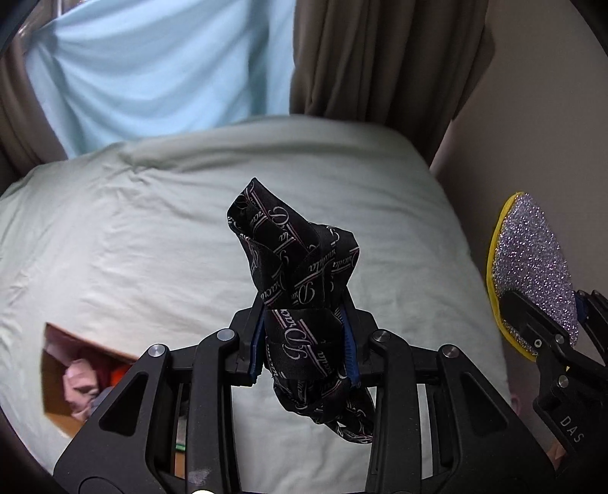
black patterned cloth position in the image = (296, 274)
